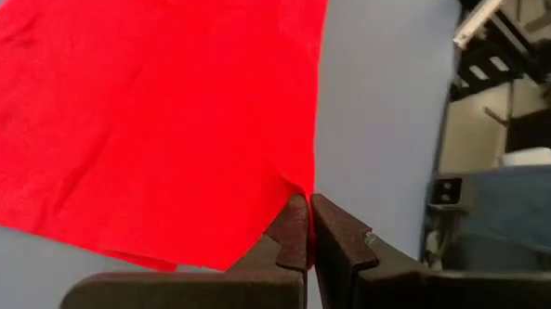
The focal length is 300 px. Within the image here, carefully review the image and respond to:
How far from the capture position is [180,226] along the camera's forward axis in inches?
9.95

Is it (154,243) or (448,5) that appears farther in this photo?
(448,5)

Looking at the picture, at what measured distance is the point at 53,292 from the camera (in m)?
0.21

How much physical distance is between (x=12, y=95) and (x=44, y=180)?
0.219ft

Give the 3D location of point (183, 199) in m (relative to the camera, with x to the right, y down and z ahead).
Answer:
(-0.079, 0.039, 0.259)

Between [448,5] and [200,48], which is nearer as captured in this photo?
[200,48]

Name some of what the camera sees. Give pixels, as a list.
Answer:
- towel [305,189]

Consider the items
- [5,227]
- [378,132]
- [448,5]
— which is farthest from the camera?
[448,5]

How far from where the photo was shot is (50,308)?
209 millimetres

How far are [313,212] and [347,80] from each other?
1.108ft

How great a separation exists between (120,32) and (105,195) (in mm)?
141

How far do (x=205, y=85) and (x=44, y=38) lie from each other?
0.423 feet

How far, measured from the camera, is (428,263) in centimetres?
38.6

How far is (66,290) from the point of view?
216mm

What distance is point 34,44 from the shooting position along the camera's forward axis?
0.23m

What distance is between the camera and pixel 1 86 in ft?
0.72

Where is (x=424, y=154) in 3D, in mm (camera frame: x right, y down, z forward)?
(217, 0, 436)

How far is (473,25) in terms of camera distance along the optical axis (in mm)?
540
